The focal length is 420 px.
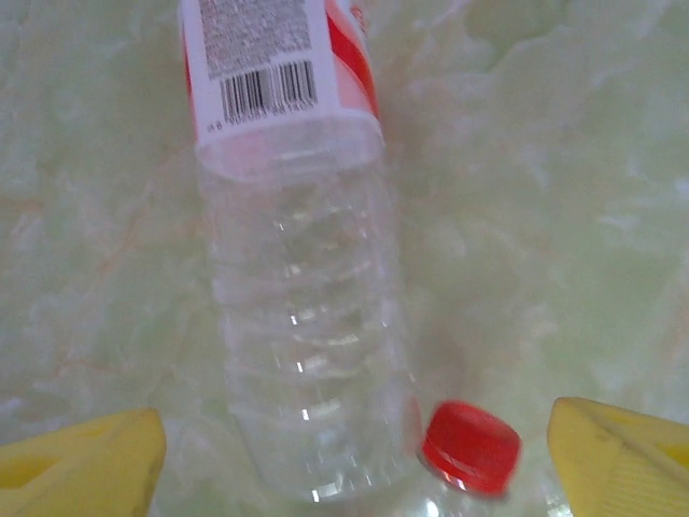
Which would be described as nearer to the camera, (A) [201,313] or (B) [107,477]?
(B) [107,477]

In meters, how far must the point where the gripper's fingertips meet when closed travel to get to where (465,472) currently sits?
0.06

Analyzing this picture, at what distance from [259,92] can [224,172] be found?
0.03 m

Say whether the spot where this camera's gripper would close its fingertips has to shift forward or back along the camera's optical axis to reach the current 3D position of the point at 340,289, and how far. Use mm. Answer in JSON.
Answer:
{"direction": "forward", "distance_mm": 39}

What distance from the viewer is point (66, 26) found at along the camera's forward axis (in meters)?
0.20

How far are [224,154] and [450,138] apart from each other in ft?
0.31

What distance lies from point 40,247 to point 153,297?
0.07m

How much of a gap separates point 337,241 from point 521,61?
11.2cm

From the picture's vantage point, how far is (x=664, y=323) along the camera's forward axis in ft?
0.52

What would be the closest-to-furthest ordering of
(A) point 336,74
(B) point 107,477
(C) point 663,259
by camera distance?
(B) point 107,477, (A) point 336,74, (C) point 663,259

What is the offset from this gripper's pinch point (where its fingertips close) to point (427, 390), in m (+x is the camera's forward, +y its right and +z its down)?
(0.080, 0.031, 0.018)

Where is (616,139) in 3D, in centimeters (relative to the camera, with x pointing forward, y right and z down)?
(16.3, 10.6, -4.7)

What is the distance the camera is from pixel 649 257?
0.528 feet

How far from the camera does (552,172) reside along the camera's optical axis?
0.547ft

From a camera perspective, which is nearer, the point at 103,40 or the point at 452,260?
the point at 452,260

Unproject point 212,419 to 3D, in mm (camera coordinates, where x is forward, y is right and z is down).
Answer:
(187, -60, 72)

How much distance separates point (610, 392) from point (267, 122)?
6.35 inches

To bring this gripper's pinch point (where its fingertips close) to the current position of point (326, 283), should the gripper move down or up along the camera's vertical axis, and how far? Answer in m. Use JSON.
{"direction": "up", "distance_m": 0.029}

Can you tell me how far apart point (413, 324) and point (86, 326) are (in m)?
0.15

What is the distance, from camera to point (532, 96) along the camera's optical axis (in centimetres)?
16.8

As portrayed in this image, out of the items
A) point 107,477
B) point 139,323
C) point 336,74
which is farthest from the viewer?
point 139,323

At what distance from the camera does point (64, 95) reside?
0.20m

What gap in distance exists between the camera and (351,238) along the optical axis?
0.13 m

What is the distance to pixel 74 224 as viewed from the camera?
7.81 inches

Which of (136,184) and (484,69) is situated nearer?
(484,69)

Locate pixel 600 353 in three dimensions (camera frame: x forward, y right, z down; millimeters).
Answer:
(163, 99, 37)

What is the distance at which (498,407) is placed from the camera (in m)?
0.17
